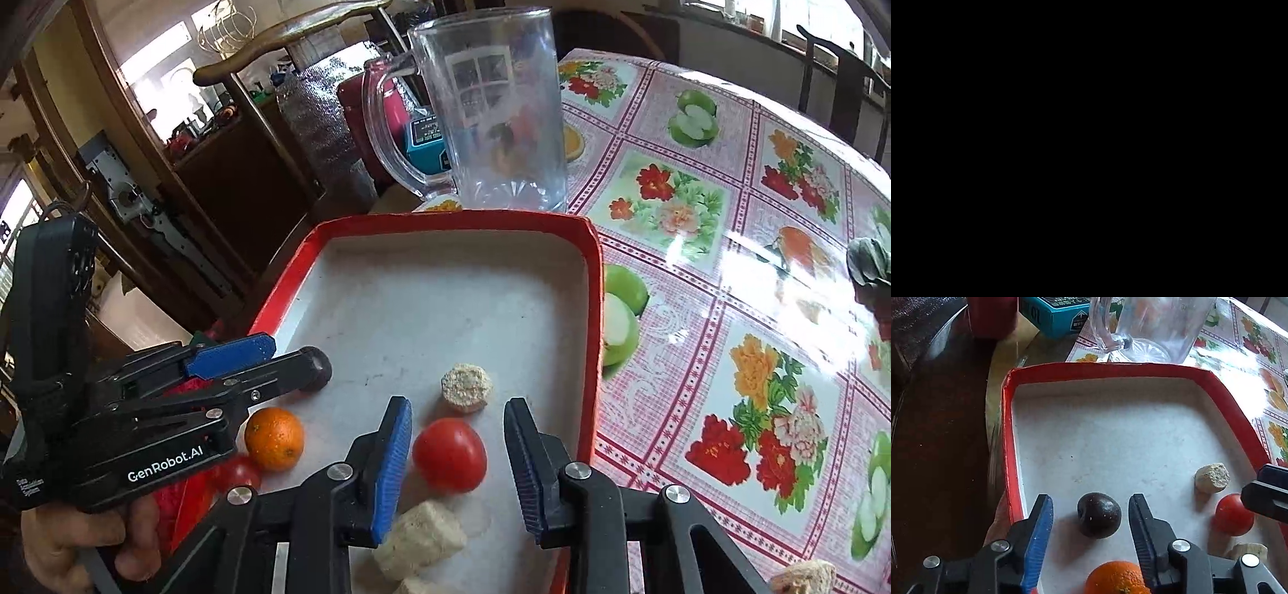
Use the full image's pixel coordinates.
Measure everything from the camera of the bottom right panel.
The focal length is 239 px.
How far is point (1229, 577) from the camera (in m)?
0.061
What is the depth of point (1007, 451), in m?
0.131
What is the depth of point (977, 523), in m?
0.154
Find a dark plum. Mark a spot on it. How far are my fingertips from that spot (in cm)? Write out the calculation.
Where the fingertips would meet: at (1089, 501), depth ≈ 13.1 cm
Dark plum: at (1099, 514), depth ≈ 12.7 cm
Ahead = object depth − fingertip depth = 12.7 − 13.1 = -0.4 cm
Right of the fingertips ≈ 0.5 cm
Down from the fingertips ≈ 0.7 cm
Straight-line distance = √(ahead² + right² + down²) = √((-0.4)² + 0.5² + 0.7²) = 0.9 cm
